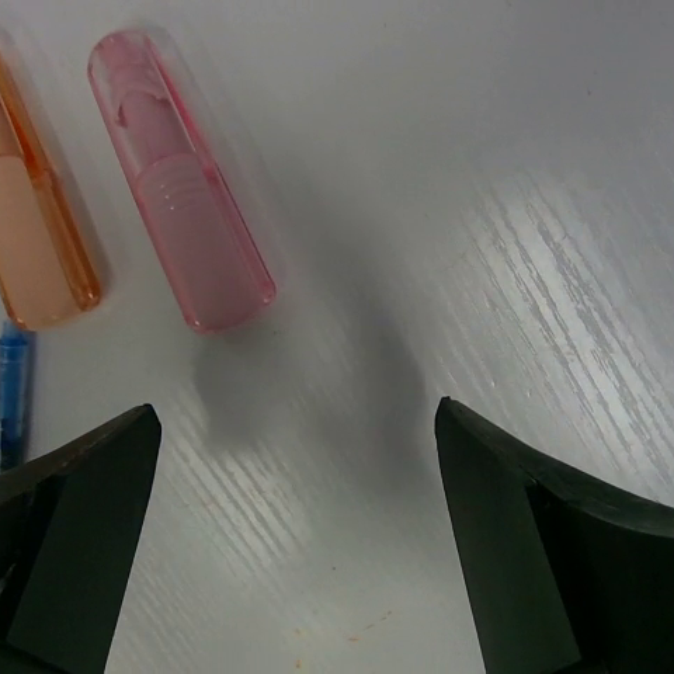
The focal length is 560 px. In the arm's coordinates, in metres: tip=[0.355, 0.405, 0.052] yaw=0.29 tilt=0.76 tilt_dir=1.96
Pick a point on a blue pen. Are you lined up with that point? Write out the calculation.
Blue pen: pixel (11, 347)
Spot straight below the gripper: (304, 397)
Offset right in the picture ≈ -0.089 m
Offset up in the picture ≈ 0.015 m
Picture right, in the arm's axes = (cos(yaw), sin(yaw)) = (cos(0.29), sin(0.29)) = (0.958, 0.286)
Picture up, in the arm's axes = (-sin(yaw), cos(yaw)) = (-0.286, 0.958)
Move = offset right × picture right + offset up × picture up = -0.089 × (0.958, 0.286) + 0.015 × (-0.286, 0.958) = (-0.090, -0.011) m
Target = tip + move = (0.355, 0.405) + (-0.090, -0.011) = (0.265, 0.394) m
Distance to move = √((-0.090)² + (-0.011)²) = 0.091 m
Lined up (within 0.02 m)? 0.091 ≥ 0.02, so no
